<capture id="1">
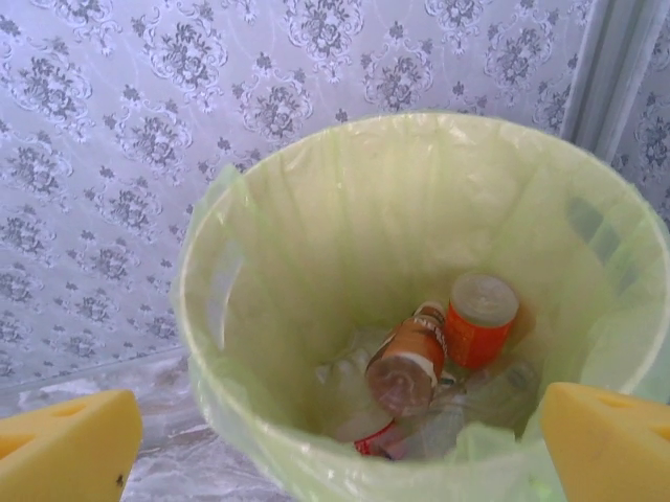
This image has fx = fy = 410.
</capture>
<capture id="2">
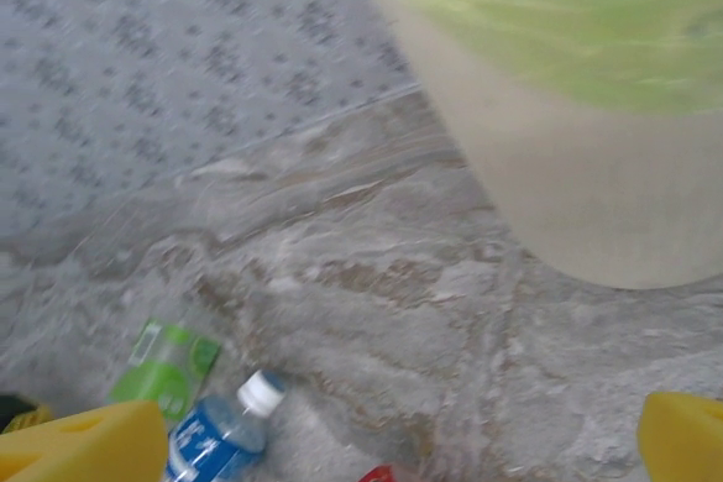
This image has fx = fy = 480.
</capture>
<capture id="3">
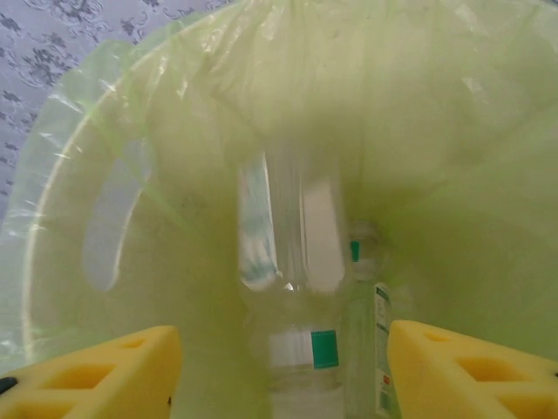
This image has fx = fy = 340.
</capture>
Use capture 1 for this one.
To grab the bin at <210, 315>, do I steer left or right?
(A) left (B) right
(A) left

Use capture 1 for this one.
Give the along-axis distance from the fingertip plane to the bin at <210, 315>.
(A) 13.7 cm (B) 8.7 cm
(A) 13.7 cm

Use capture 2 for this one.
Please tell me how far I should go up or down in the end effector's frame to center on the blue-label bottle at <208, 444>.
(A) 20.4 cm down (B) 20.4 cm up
(A) 20.4 cm down

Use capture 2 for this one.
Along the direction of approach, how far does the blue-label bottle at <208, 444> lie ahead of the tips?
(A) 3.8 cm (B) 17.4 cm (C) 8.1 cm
(B) 17.4 cm

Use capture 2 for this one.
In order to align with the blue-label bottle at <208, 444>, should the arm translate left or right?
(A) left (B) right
(A) left

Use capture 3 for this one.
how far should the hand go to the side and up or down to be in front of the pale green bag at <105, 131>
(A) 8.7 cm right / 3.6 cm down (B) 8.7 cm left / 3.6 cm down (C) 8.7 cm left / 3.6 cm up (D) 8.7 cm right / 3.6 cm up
(C) 8.7 cm left / 3.6 cm up

